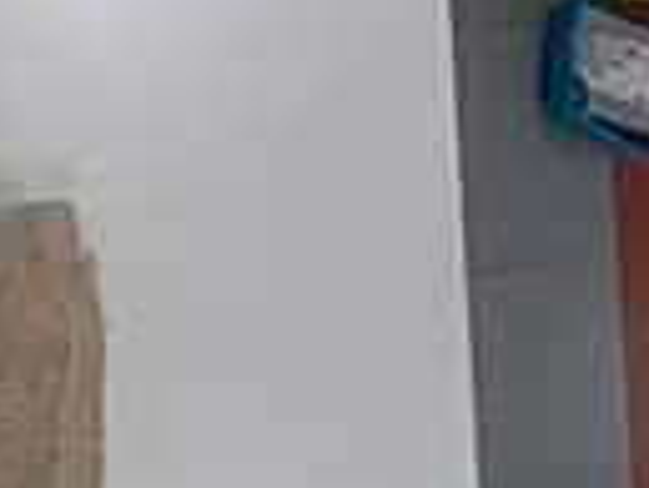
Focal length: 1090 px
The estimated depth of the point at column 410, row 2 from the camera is 41 cm.
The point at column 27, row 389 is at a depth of 28 cm.
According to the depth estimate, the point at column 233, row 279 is 35 cm from the camera.
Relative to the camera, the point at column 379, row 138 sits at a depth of 40 cm.
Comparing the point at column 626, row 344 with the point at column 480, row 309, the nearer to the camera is the point at column 480, row 309.
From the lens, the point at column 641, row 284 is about 216 cm away.
